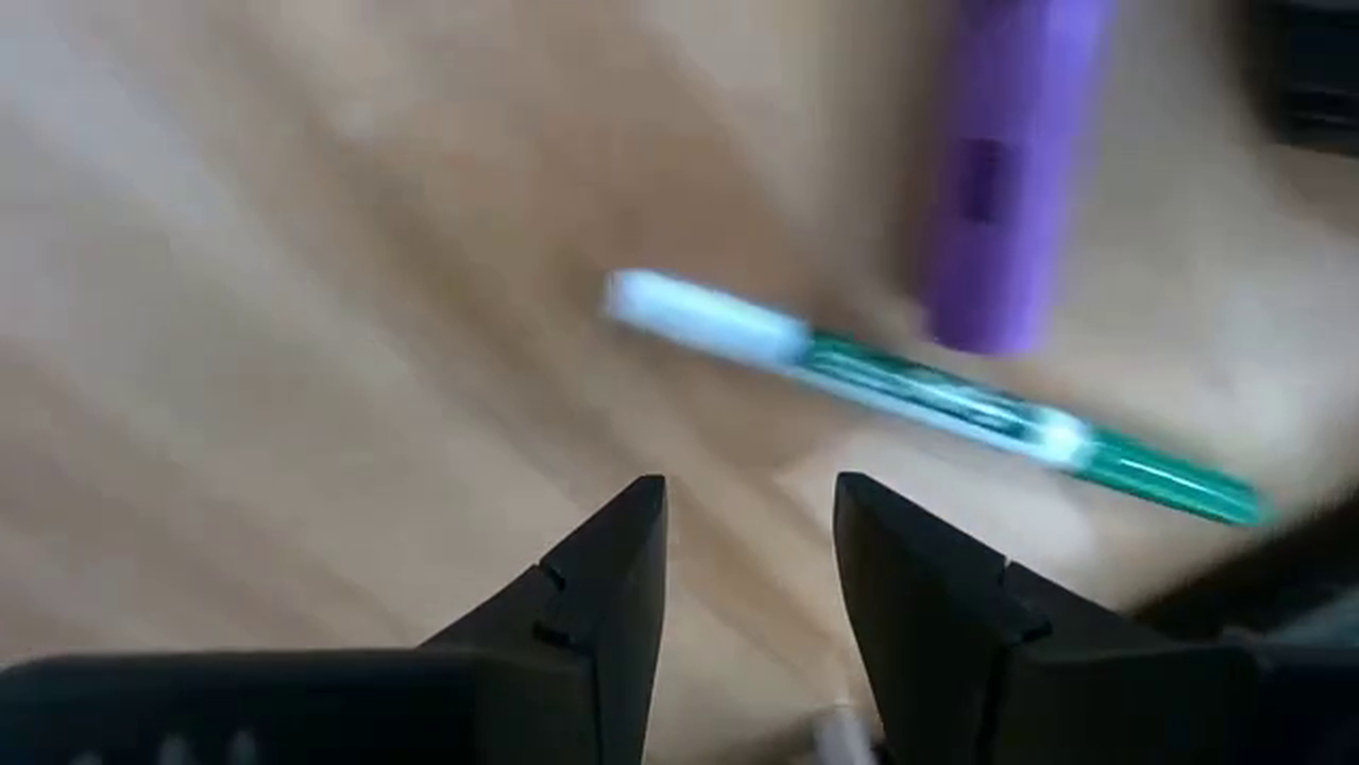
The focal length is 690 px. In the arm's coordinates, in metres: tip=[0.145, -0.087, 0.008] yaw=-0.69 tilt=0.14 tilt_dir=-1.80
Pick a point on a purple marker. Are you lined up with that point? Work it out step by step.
Purple marker: at (1009, 173)
Spot straight below the gripper: (740, 417)
Error right in the image: about 0.036 m
Error up in the image: about 0.048 m
Image right, in the arm's axes = (cos(yaw), sin(yaw)) = (cos(-0.69), sin(-0.69)) = (0.771, -0.637)
Image up, in the arm's axes = (-sin(yaw), cos(yaw)) = (0.637, 0.771)
Move = error right * image right + error up * image up = 0.036 * (0.771, -0.637) + 0.048 * (0.637, 0.771) = (0.058, 0.014) m
New position = tip + move = (0.145, -0.087) + (0.058, 0.014) = (0.203, -0.073) m
Length of the move = sqrt(0.058^2 + 0.014^2) = 0.060 m
Lined up (within 0.02 m)? 0.060 >= 0.02, so no
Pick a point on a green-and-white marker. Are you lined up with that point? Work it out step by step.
Green-and-white marker: at (933, 400)
Spot straight below the gripper: (740, 417)
Error right in the image: about 0.034 m
Error up in the image: about 0.006 m
Image right, in the arm's axes = (cos(yaw), sin(yaw)) = (cos(-0.69), sin(-0.69)) = (0.771, -0.637)
Image up, in the arm's axes = (-sin(yaw), cos(yaw)) = (0.637, 0.771)
Move = error right * image right + error up * image up = 0.034 * (0.771, -0.637) + 0.006 * (0.637, 0.771) = (0.030, -0.017) m
New position = tip + move = (0.145, -0.087) + (0.030, -0.017) = (0.175, -0.104) m
Length of the move = sqrt(0.030^2 + (-0.017)^2) = 0.034 m
Lined up (within 0.02 m)? 0.034 >= 0.02, so no
